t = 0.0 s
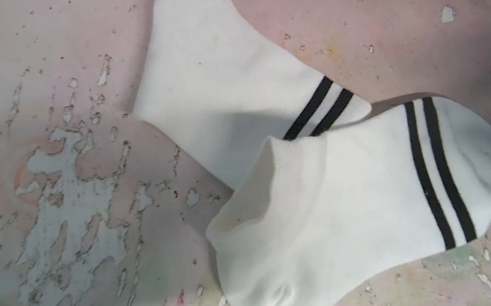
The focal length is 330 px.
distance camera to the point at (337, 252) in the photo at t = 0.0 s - 180mm.
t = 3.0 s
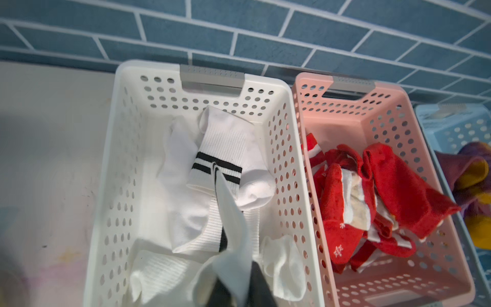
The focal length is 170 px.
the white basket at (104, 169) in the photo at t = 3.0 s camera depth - 160mm.
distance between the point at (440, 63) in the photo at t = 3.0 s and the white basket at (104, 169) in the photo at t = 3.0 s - 544mm.
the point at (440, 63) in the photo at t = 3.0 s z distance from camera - 313mm.
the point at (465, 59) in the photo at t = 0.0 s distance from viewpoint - 207mm.
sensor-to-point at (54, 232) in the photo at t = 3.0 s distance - 207mm.
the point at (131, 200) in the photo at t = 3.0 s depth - 209mm.
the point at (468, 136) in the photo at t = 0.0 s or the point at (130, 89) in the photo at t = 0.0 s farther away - The point at (468, 136) in the photo at t = 0.0 s.
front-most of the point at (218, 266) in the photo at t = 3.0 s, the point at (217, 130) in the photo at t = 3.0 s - The point at (218, 266) in the photo at t = 3.0 s.
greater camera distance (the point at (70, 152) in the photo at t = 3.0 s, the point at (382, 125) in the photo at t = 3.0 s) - The point at (382, 125) in the photo at t = 3.0 s.
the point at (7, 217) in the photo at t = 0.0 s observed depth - 154mm.
